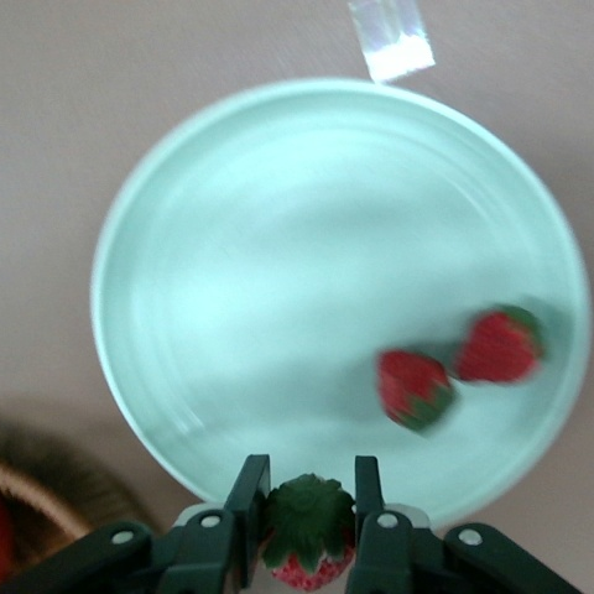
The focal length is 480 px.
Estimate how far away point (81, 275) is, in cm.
22.0
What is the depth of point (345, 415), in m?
0.23
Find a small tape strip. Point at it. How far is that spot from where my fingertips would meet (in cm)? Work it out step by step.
Where the fingertips would meet: pixel (310, 483), depth ≈ 16.4 cm
Small tape strip: pixel (392, 37), depth ≈ 18.2 cm
Forward = object depth − fingertip depth = 18.2 − 16.4 = 1.8 cm
Right of the fingertips ≈ 3.0 cm
Down from the fingertips ≈ -16.3 cm
Distance = √(forward² + right² + down²) = √(1.8² + 3.0² + (-16.3)²) = 16.7 cm
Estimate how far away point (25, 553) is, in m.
0.25
